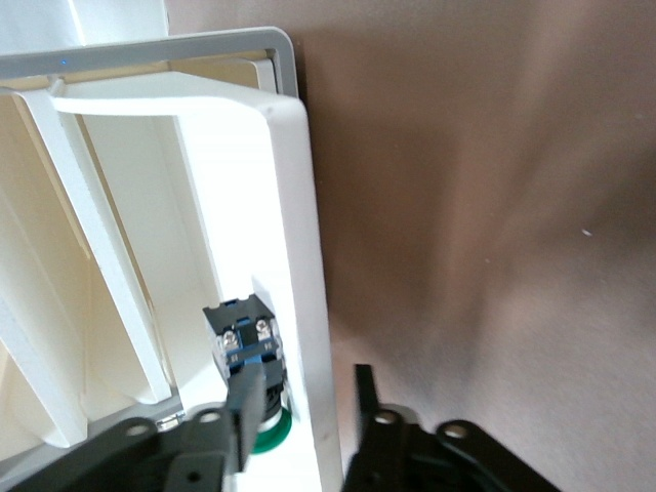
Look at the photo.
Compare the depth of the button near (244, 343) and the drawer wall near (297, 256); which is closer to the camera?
drawer wall
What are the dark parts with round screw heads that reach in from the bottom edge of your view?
Gripper fingers
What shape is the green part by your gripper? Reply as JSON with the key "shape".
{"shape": "round"}
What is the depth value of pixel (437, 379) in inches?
9.2
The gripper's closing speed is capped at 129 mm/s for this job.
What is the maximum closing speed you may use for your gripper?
Your gripper may close at no more than 129 mm/s.
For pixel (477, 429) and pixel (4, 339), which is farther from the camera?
pixel (4, 339)
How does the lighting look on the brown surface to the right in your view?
The lighting is uneven, with soft bright reflections and darker shadowed patches.
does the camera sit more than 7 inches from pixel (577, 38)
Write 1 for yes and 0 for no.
0
